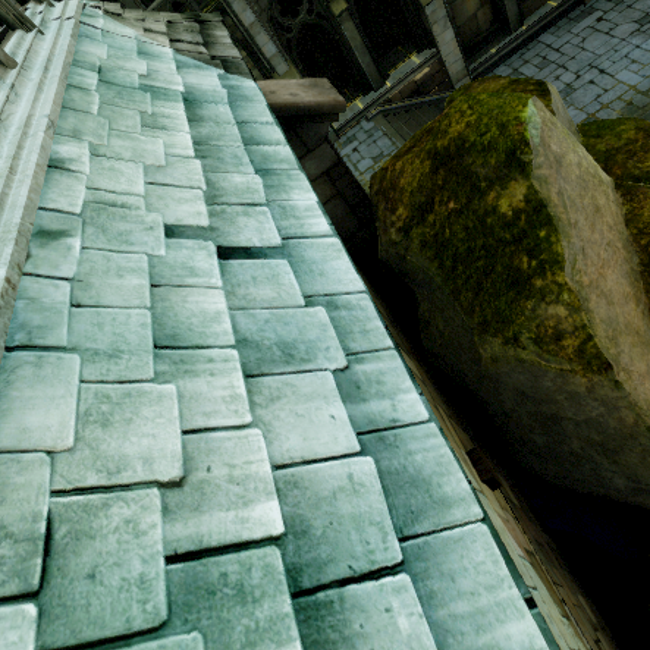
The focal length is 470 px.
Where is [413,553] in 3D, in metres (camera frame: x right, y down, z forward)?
(0.30, 0.79, 1.65)

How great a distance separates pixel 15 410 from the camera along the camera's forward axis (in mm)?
1548

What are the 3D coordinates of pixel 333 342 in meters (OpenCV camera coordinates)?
(0.04, 0.08, 2.28)

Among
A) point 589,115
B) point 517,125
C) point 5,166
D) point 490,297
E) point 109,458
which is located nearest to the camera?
point 109,458

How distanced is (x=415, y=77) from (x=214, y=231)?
2003 cm

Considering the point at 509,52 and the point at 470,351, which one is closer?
the point at 470,351

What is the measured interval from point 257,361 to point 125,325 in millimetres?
587

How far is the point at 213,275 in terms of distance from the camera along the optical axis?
243cm

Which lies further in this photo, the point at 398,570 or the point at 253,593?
the point at 398,570

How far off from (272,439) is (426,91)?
21.7 m

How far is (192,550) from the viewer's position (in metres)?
1.46

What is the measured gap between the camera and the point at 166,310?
215 centimetres

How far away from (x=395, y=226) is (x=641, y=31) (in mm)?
18816

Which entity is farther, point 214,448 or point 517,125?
point 517,125

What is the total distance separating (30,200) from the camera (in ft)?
7.64

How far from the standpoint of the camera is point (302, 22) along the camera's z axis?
17.8 metres

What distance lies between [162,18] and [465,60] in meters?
17.5

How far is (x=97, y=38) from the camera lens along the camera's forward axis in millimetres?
4400

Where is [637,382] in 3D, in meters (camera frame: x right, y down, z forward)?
(2.88, 0.52, 4.41)

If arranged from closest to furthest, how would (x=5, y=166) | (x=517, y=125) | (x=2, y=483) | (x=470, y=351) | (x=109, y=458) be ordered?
1. (x=2, y=483)
2. (x=109, y=458)
3. (x=5, y=166)
4. (x=517, y=125)
5. (x=470, y=351)

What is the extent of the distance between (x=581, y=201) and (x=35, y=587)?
483cm

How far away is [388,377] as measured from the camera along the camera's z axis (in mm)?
2195

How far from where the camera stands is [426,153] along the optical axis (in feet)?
15.7
